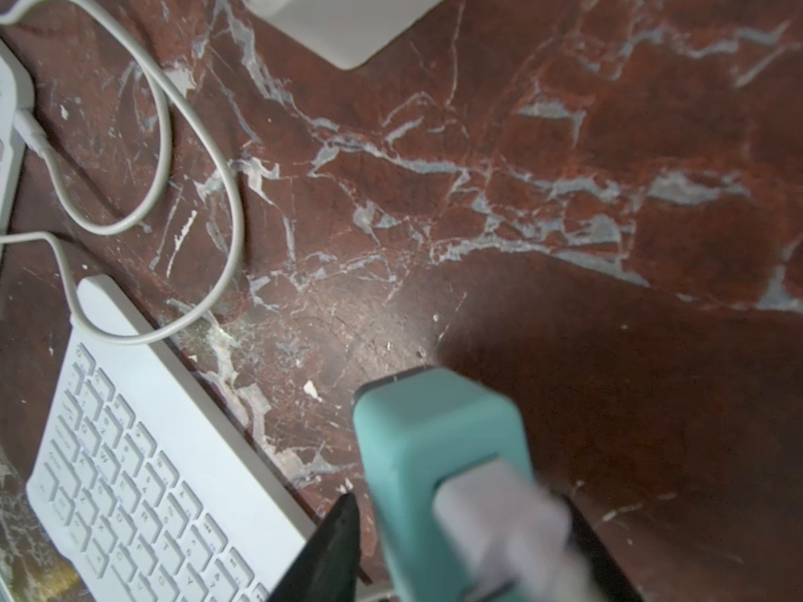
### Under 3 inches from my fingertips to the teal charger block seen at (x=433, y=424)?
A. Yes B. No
A. Yes

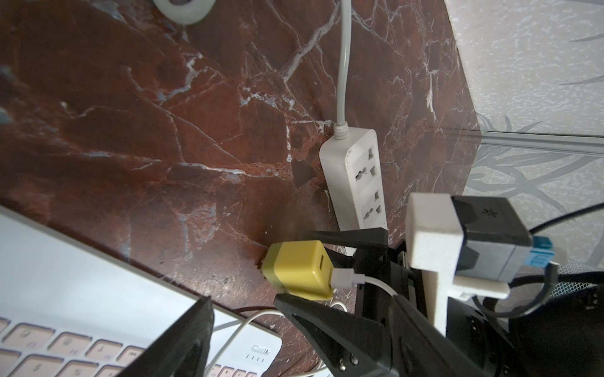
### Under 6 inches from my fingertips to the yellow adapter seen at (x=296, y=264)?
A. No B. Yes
B. Yes

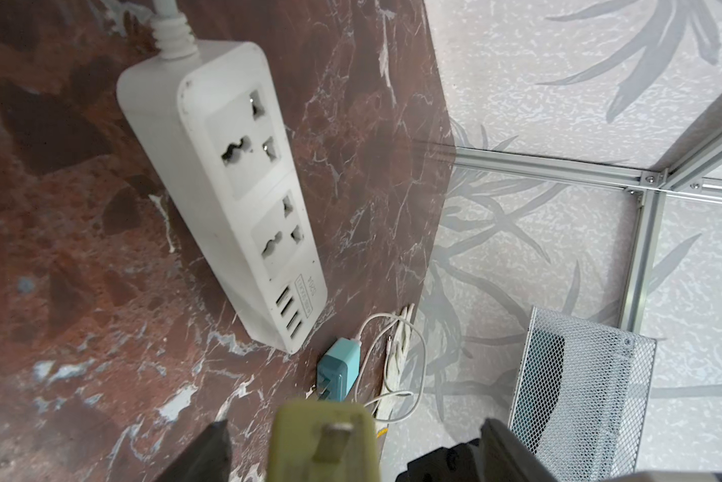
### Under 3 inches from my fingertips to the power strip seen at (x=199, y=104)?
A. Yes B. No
B. No

